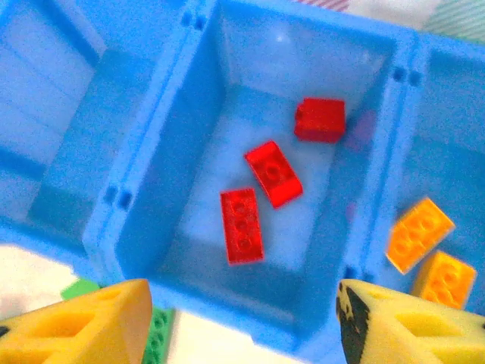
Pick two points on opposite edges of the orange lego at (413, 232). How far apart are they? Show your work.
Actual span: about 3.5 cm
Edge pixels: (400, 218), (429, 250)
Span in the image = sqrt((429 - 400)^2 + (250 - 218)^2) = 43 px
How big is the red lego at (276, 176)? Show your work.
Actual span: about 5.8 cm
Edge pixels: (259, 147), (290, 200)
Span in the image = sqrt((290 - 259)^2 + (200 - 147)^2) = 61 px
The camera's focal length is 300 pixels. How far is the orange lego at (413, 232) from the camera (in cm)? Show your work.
Distance from the camera = focal length * actual span / span in the image = 300 * 3.5 / 43 = 24.4 cm
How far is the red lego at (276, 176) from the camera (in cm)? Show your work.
Distance from the camera = focal length * actual span / span in the image = 300 * 5.8 / 61 = 28.5 cm
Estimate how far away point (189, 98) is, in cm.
22.5
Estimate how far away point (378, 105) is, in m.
0.195
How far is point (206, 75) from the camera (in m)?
0.243
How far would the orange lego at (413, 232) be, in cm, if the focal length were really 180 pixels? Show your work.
Distance from the camera = focal length * actual span / span in the image = 180 * 3.5 / 43 = 14.7 cm
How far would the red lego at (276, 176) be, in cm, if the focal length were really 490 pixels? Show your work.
Distance from the camera = focal length * actual span / span in the image = 490 * 5.8 / 61 = 46.6 cm
